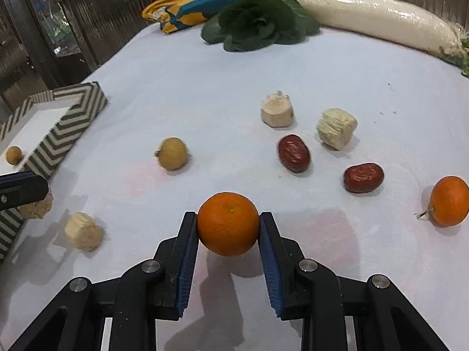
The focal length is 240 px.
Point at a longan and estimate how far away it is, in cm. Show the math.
Position in the image: (172, 153)
Endpoints: (165, 139), (180, 169)
Size in the image = sqrt((180 - 165)^2 + (169 - 139)^2) = 34 px
Actual size ≈ 2.6 cm
Depth = focal length * actual size / size in the image = 240 * 2.6 / 34 = 18.4 cm
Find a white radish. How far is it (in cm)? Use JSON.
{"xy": [379, 20], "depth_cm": 26.0}
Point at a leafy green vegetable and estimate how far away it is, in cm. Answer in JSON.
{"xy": [256, 26], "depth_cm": 32.1}
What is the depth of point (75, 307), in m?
0.054
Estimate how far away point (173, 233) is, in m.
0.154
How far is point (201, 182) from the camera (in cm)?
17.8
